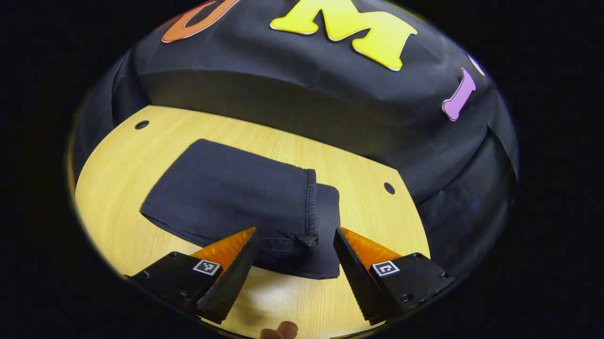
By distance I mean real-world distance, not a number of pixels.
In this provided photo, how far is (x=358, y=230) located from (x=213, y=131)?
1.482 feet

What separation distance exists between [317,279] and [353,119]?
0.427m

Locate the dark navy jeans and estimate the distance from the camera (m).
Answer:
(231, 197), 0.228 m

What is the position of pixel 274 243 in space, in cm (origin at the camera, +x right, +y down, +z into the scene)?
(-4.0, 11.9, 20.2)

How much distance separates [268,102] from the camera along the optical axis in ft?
1.175

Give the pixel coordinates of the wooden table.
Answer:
(118, 174)

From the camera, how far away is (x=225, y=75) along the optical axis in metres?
0.273

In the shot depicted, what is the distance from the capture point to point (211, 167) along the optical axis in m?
0.250

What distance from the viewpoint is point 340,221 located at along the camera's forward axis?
281mm

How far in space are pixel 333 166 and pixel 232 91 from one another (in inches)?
14.57

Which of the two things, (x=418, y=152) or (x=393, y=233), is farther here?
(x=418, y=152)

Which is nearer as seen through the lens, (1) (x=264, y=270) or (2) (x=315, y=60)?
(1) (x=264, y=270)

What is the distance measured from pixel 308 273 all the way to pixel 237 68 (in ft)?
1.658

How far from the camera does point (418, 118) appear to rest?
13.08 inches

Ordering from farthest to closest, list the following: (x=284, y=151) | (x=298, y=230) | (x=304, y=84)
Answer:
(x=284, y=151) → (x=304, y=84) → (x=298, y=230)

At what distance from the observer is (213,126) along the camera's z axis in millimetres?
355

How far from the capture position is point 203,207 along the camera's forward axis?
0.195m

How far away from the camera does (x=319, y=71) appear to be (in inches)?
10.87

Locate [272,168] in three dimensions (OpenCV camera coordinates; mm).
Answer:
(-60, -10, 302)
